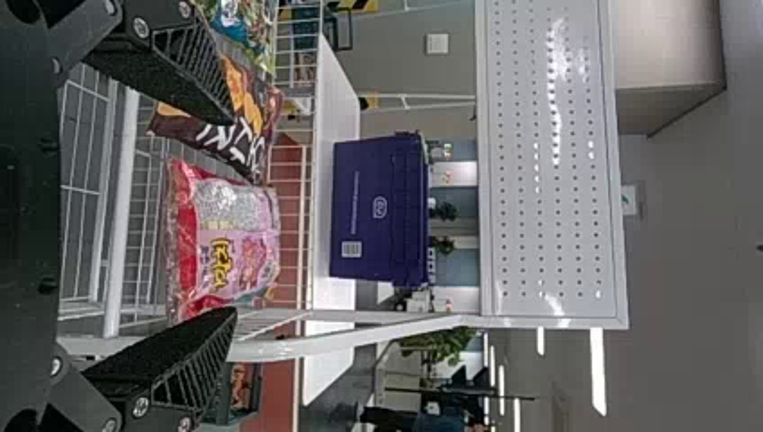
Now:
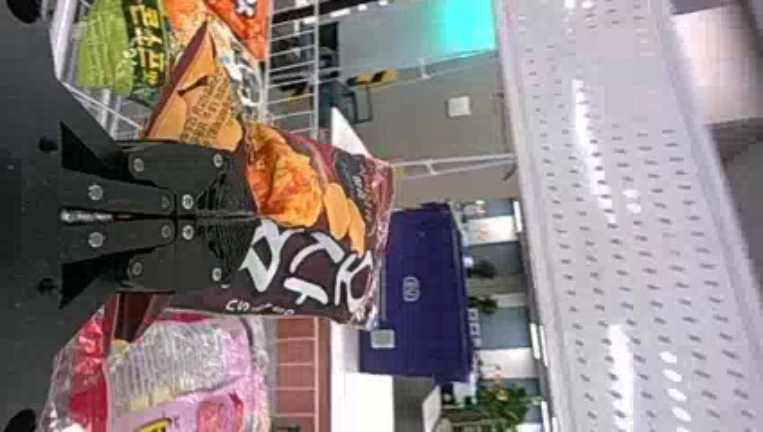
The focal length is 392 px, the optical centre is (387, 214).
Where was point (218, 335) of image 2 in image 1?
[252, 197]
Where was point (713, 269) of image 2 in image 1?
[597, 181]
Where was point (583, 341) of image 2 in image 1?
[506, 224]
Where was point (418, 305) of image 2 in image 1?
[384, 221]
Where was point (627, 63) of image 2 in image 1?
[569, 24]
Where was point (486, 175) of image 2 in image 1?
[455, 116]
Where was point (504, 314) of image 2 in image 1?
[459, 255]
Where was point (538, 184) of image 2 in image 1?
[490, 112]
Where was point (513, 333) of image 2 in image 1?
[465, 273]
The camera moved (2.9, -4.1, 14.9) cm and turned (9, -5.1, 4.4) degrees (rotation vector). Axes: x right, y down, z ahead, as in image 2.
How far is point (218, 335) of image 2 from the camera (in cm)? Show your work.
Match in image 1: (252, 197)
Lens distortion: small
Without the rotation = (252, 197) rotated by (-9, 5.1, -4.4) degrees = (291, 267)
Parallax in x = 291 - 218 = 73 px
Pixels from centre = 291 - 387 = -96 px
Depth = (focal length · move right - pixels from centre · move ahead) / parallax = (392 · 2.9 - (-96) · 14.9) / 73 = (1136.8 - (-1430.4)) / 73 = 2567.2 / 73 = 35.2 cm
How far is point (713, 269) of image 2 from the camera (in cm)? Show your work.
Match in image 1: (597, 181)
Lens distortion: small
Without the rotation = (597, 181) rotated by (-9, 5.1, -4.4) degrees = (642, 224)
Parallax in x = 642 - 713 = -71 px
Pixels from centre = 642 - 387 = 255 px
Depth = (focal length · move right - pixels from centre · move ahead) / parallax = (392 · 2.9 - 255 · 14.9) / (-71) = (1136.8 - 3799.5) / (-71) = -2662.7 / (-71) = 37.5 cm
